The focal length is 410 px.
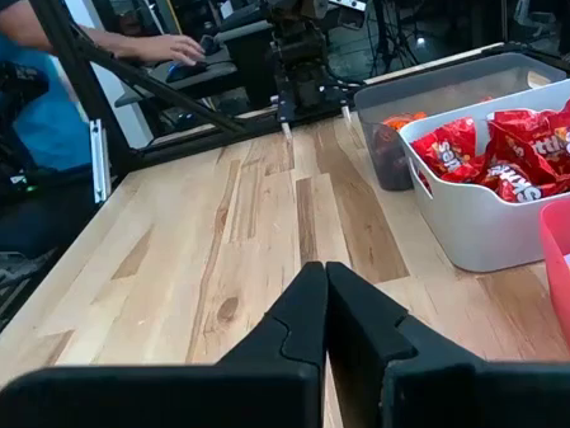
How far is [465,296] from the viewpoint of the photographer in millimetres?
292

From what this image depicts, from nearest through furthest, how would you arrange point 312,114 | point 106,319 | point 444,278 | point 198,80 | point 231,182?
point 444,278, point 106,319, point 231,182, point 312,114, point 198,80

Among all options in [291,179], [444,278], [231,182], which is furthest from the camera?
[231,182]

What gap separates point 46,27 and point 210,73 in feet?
1.731

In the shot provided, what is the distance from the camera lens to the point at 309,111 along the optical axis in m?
0.718

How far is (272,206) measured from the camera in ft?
1.616

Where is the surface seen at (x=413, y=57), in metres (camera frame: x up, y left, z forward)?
(1.320, -1.083, 3.440)

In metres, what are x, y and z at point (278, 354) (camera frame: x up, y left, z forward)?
(-0.021, 0.001, 0.061)

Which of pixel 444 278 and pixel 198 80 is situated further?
pixel 198 80

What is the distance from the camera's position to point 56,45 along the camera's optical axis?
2.132 ft

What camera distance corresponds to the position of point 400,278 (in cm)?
32.7

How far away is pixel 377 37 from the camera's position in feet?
11.352

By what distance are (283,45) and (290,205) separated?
0.307 m

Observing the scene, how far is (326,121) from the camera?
0.706 metres

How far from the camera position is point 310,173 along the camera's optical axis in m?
0.541

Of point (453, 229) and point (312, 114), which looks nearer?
point (453, 229)

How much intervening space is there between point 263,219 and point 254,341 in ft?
1.332

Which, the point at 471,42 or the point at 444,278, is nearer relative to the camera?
the point at 444,278

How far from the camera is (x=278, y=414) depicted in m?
0.036

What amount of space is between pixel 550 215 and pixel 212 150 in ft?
1.916

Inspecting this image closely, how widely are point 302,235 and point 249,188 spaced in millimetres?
160

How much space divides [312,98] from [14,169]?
585mm

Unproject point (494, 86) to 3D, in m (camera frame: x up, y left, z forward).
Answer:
(0.157, -0.259, 0.502)
